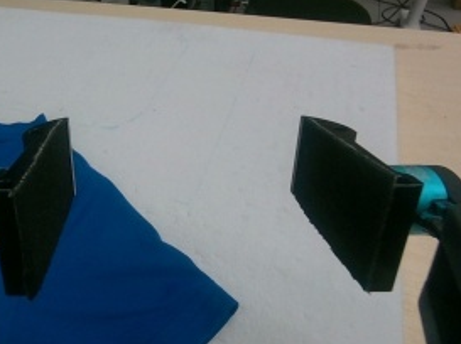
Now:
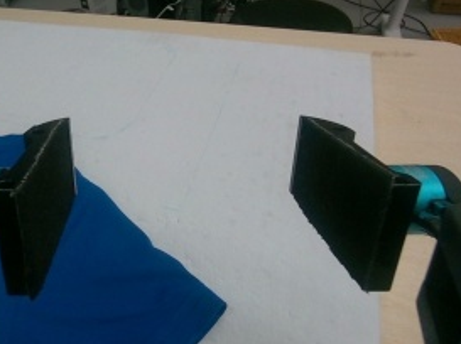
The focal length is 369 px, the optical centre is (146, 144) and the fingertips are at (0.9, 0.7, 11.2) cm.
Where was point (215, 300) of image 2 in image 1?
[226, 299]
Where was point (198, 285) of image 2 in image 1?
[208, 283]
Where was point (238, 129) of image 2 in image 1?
[253, 121]
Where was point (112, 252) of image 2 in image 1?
[119, 245]
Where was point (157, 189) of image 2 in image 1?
[167, 182]
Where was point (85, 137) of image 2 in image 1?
[93, 127]
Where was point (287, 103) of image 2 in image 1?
[304, 96]
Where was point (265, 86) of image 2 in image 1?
[281, 78]
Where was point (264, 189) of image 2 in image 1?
[279, 184]
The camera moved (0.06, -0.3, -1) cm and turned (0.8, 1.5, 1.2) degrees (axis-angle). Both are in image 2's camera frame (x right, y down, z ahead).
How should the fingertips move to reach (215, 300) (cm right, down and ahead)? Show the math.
Same point in image 1: (226, 299)
Lens distortion: small
Corrected for the turn = (226, 299) rotated by (-0.8, -1.5, -1.2) degrees = (220, 303)
Parallax in x = 220 - 215 = 5 px, too small to triangulate
Depth by eye ≈ 19.7 cm
Right of the camera = (x - centre x) · depth / focal length = (215 - 146) · 19.7 / 369 = 3.7 cm
Down from the camera = (y - centre y) · depth / focal length = (300 - 144) · 19.7 / 369 = 8.3 cm
Offset = (right, down, depth) - fingertips = (3.7, 8.3, 19.7) - (0.9, 0.7, 11.2) = (2.8, 7.6, 8.5) cm
Is that point where the fingertips would close? no
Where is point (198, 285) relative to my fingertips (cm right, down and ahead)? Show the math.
Same point in image 1: (208, 283)
Lens distortion: small
Corrected for the turn = (208, 283) rotated by (-0.8, -1.5, -1.2) degrees = (201, 287)
Parallax in x = 201 - 198 = 3 px, too small to triangulate
Depth by eye ≈ 20.5 cm
Right of the camera = (x - centre x) · depth / focal length = (198 - 146) · 20.5 / 369 = 2.9 cm
Down from the camera = (y - centre y) · depth / focal length = (285 - 144) · 20.5 / 369 = 7.8 cm
Offset = (right, down, depth) - fingertips = (2.9, 7.8, 20.5) - (0.9, 0.7, 11.2) = (2.0, 7.1, 9.3) cm
Is that point where the fingertips would close? no
